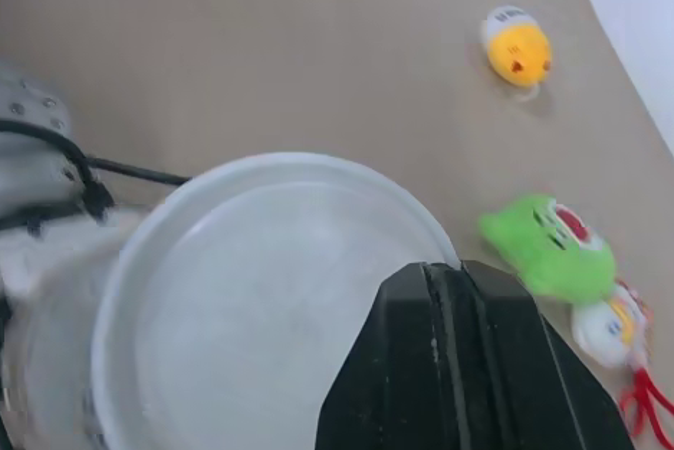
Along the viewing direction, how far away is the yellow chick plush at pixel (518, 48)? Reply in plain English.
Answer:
The yellow chick plush at pixel (518, 48) sits 55.0 cm from the camera.
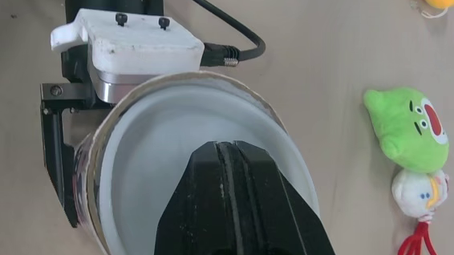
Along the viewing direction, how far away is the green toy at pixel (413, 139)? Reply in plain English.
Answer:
The green toy at pixel (413, 139) sits 32.6 cm from the camera.
